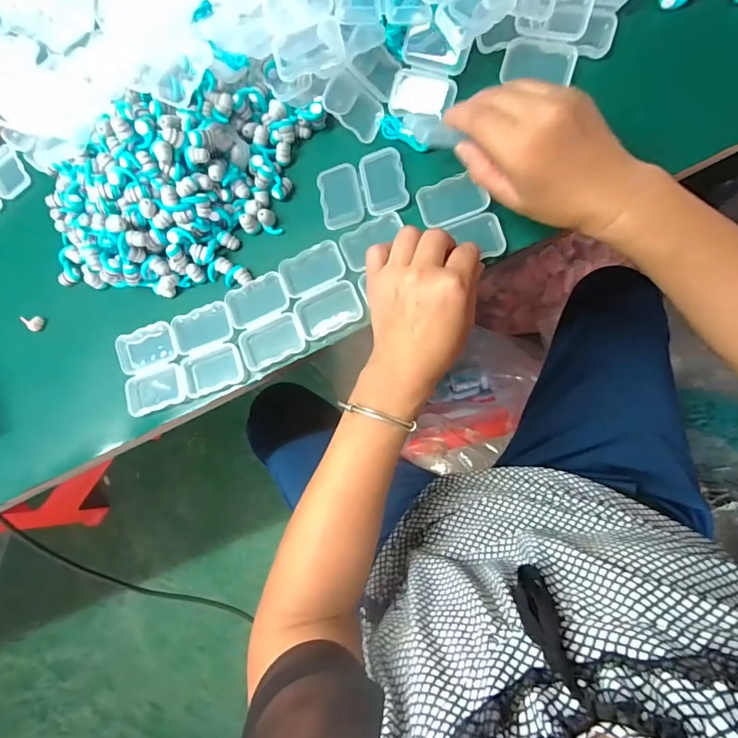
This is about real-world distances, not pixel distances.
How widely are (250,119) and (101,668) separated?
1.405 metres

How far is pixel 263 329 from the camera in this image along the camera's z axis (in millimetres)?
386

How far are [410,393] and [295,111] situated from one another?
27.4 centimetres

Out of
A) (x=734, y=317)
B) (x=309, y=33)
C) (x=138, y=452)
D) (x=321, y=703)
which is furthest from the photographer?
(x=138, y=452)

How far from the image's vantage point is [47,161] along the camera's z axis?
1.405 ft

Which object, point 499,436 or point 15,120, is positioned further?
point 499,436

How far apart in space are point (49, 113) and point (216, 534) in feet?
3.473

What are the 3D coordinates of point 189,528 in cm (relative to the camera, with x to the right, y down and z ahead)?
(-49.2, 43.9, 120.3)

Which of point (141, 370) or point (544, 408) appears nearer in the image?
point (141, 370)

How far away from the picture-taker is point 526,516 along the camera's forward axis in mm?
369

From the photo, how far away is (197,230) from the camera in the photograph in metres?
0.385

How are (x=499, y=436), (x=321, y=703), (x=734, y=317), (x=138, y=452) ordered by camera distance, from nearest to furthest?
(x=321, y=703)
(x=734, y=317)
(x=499, y=436)
(x=138, y=452)

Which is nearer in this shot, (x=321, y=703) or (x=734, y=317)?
(x=321, y=703)

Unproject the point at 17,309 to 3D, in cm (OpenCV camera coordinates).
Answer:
(-35.0, -5.9, 43.6)

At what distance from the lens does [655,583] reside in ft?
0.840

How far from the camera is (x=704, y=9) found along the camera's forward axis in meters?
0.359

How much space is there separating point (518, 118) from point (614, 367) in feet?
1.037

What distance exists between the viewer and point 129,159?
355mm

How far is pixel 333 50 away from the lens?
33.8 cm

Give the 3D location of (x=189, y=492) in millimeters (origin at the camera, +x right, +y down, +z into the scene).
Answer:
(-494, 339, 1207)

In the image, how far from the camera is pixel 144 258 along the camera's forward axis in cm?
38.3

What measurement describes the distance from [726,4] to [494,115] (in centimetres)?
25.6

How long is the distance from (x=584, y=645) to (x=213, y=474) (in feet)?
3.714
